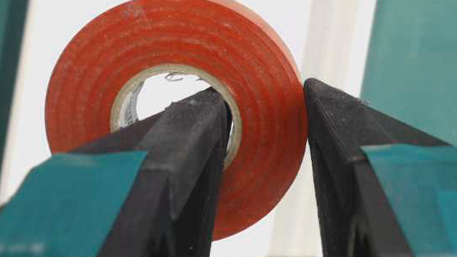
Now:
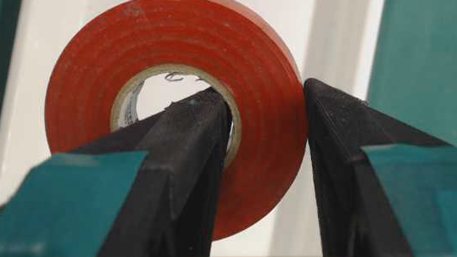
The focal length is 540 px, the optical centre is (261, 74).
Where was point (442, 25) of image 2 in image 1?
[431, 26]
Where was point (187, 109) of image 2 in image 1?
on the gripper
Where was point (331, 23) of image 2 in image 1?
[324, 25]
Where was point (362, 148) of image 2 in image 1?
on the gripper
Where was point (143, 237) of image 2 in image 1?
on the gripper
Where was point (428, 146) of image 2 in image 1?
on the gripper
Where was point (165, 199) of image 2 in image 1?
on the gripper
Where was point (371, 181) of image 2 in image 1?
on the gripper
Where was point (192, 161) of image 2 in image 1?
on the gripper
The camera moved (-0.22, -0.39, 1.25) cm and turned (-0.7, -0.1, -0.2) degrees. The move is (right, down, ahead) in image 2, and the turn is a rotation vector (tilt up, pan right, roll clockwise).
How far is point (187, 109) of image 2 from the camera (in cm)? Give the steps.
In image 1: it moves with the camera, so can't triangulate
Depth by eye ~ 12.8 cm
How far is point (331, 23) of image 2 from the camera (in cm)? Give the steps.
In image 1: (324, 25)
Lens distortion: small
Corrected for the turn = (324, 25) rotated by (0.7, 0.1, 0.2) degrees = (325, 19)
Disparity in x = 325 - 331 = -6 px, too small to triangulate
Depth by eye ~ 38.2 cm
